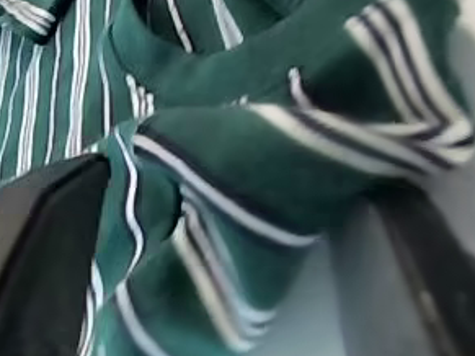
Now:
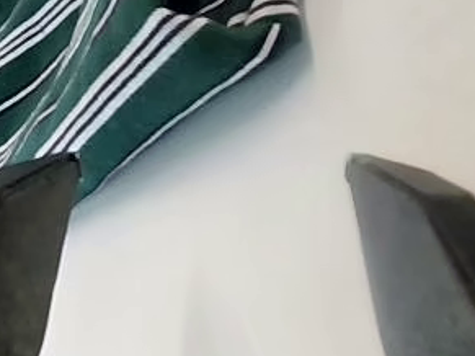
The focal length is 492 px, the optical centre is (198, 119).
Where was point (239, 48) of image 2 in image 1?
moved
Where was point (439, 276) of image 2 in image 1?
on the gripper
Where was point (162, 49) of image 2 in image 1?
moved
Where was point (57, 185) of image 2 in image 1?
on the gripper
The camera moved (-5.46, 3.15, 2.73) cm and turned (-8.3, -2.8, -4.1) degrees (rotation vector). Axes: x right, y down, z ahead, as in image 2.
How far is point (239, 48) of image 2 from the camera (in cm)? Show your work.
In image 1: it moved, so can't triangulate
Depth by eye ≈ 12.9 cm
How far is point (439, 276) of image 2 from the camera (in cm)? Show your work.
In image 1: it moves with the camera, so can't triangulate
Depth by eye ≈ 6.3 cm
